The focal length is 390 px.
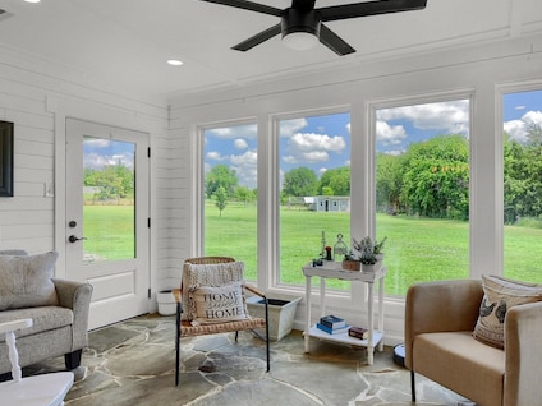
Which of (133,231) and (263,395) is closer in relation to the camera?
(263,395)

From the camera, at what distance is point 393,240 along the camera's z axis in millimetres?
3605

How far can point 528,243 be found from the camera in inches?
119

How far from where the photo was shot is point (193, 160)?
4771mm

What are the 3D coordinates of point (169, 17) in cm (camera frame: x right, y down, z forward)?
(-70, -129, 278)

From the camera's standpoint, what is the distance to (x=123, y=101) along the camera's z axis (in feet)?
14.4

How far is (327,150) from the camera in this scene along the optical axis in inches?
156

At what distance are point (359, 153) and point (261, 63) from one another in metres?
1.24

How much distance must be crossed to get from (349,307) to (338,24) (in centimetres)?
246

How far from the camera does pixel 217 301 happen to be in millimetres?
3041

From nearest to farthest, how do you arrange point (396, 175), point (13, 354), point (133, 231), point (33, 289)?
1. point (13, 354)
2. point (33, 289)
3. point (396, 175)
4. point (133, 231)

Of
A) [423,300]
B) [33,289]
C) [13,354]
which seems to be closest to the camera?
[13,354]

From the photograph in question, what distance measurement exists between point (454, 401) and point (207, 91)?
3.81m

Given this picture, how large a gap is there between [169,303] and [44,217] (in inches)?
60.7

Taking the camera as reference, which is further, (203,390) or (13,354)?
(203,390)

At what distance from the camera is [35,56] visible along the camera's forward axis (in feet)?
11.8

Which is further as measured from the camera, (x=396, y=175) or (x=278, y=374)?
(x=396, y=175)

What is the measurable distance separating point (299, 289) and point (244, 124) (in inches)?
75.9

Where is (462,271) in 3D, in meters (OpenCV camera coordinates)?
(1.65, 0.59, 3.27)

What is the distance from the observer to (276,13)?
1.95m

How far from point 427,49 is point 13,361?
3483 millimetres

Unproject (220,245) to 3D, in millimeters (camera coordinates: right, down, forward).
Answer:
(-583, 503, 4662)

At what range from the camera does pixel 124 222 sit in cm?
439
